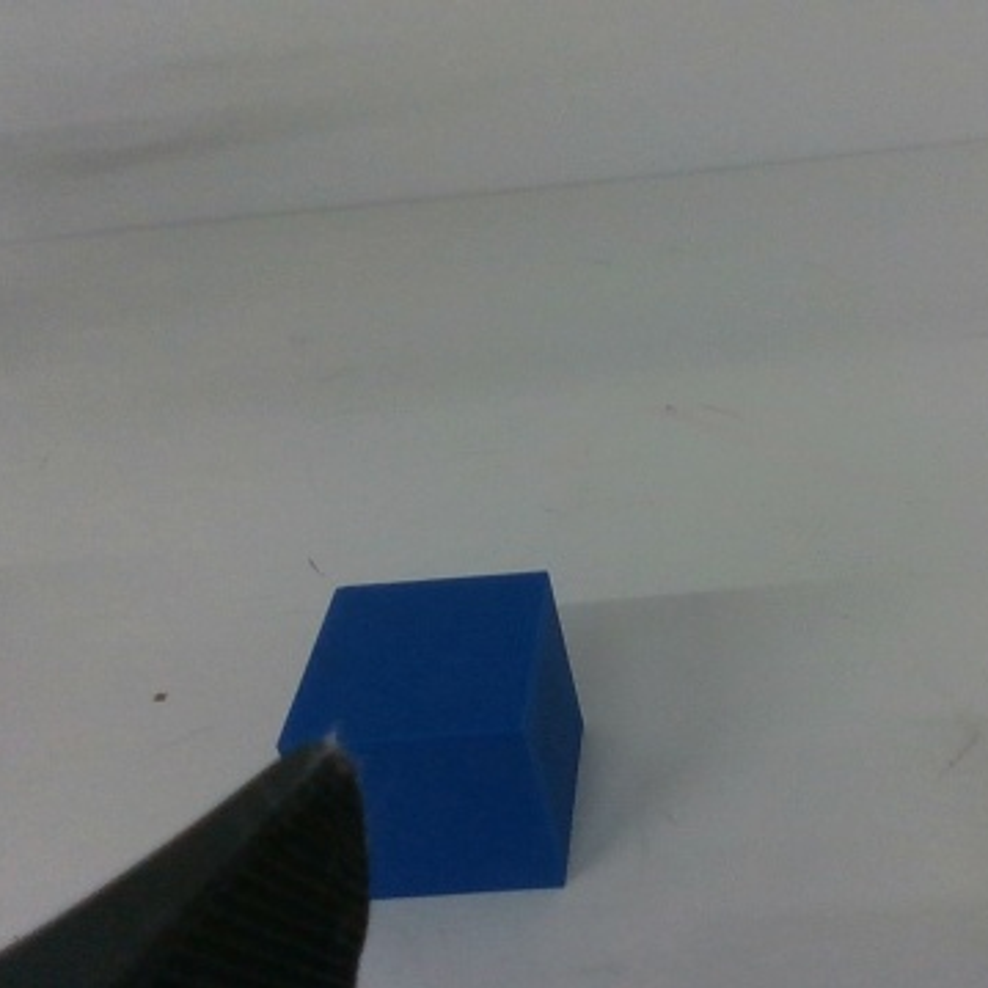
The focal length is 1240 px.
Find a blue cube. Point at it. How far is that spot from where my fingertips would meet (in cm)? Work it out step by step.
Where the fingertips would meet: at (735, 837), depth ≈ 11.9 cm
Blue cube: at (436, 686), depth ≈ 25.9 cm
Ahead = object depth − fingertip depth = 25.9 − 11.9 = 14.0 cm
Right of the fingertips ≈ -5.4 cm
Down from the fingertips ≈ 0.6 cm
Distance = √(ahead² + right² + down²) = √(14.0² + (-5.4)² + 0.6²) = 15.0 cm
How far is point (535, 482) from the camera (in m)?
0.413
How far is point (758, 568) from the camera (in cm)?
36.1
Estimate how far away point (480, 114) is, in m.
0.617
